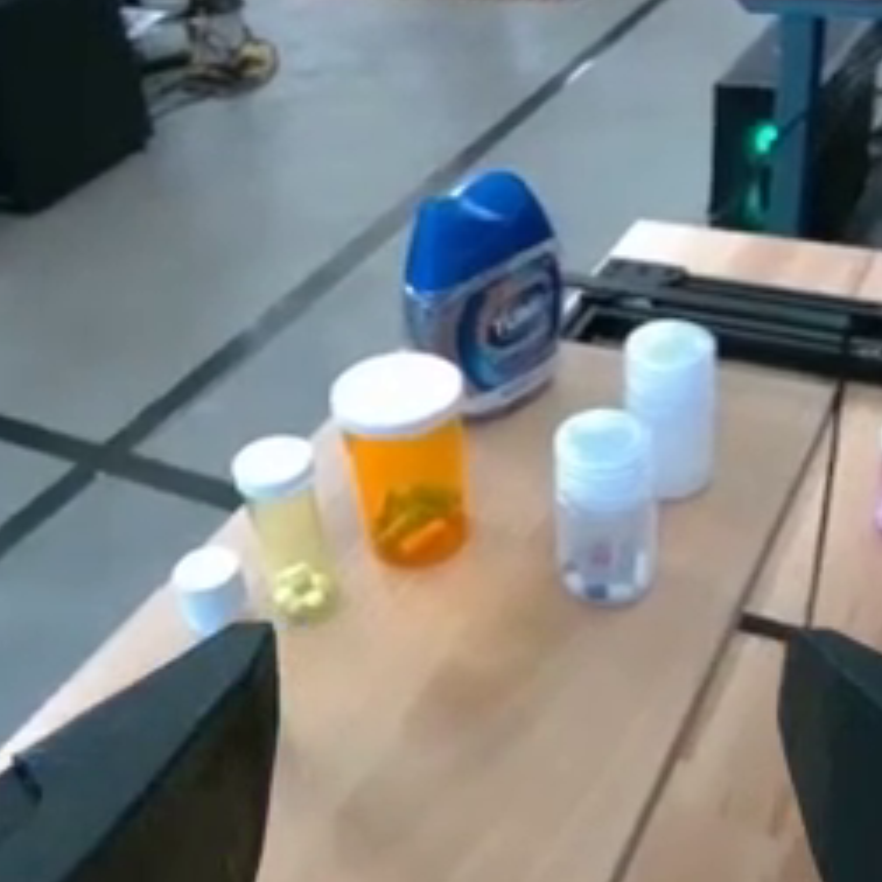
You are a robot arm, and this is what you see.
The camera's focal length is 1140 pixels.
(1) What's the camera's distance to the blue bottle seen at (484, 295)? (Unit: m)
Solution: 0.453
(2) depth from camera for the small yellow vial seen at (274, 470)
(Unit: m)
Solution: 0.372
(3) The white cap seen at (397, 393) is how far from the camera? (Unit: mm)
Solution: 390
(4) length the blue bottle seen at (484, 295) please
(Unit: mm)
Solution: 98
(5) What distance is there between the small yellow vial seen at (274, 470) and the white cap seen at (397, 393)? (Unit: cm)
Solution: 5.1
